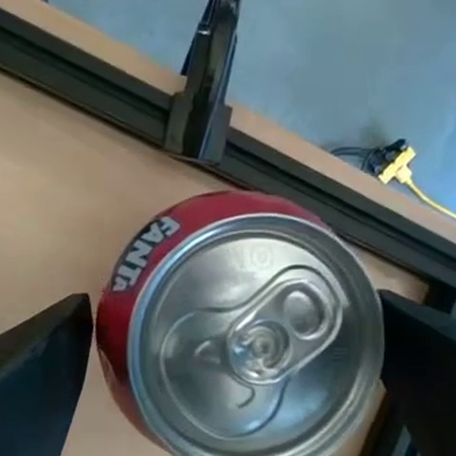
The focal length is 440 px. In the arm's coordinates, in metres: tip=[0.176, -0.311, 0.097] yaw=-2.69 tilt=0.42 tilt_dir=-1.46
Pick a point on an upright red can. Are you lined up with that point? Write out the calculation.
Upright red can: pixel (232, 332)
Spot straight below the gripper: (231, 317)
Gap right in the picture ~ -0.005 m
Gap up in the picture ~ 0.000 m
Picture right, in the arm's axes = (cos(yaw), sin(yaw)) = (cos(-2.69), sin(-2.69)) = (-0.900, -0.436)
Picture up, in the arm's axes = (-sin(yaw), cos(yaw)) = (0.436, -0.900)
Move = gap right * picture right + gap up * picture up = -0.005 * (-0.900, -0.436) + 0.000 * (0.436, -0.900) = (0.005, 0.002) m
Goal = tip + move = (0.176, -0.311) + (0.005, 0.002) = (0.181, -0.309) m
Distance to move = sqrt(0.005**2 + 0.002**2) = 0.005 m
Lined up (within 0.02 m)? 0.005 < 0.02, so yes
